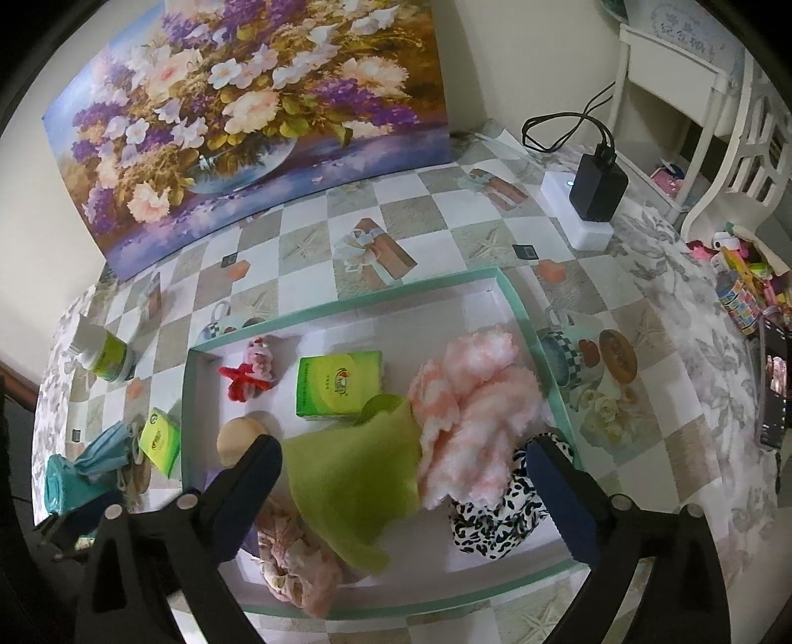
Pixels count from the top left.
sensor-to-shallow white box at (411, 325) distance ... 253 millimetres
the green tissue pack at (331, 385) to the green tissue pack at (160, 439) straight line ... 187 millimetres
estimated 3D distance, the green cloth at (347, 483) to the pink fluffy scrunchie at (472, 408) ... 81 millimetres
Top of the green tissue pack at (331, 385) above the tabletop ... 29 millimetres
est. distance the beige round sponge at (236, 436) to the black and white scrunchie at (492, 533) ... 202 millimetres
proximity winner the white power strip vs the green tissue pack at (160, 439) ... the green tissue pack
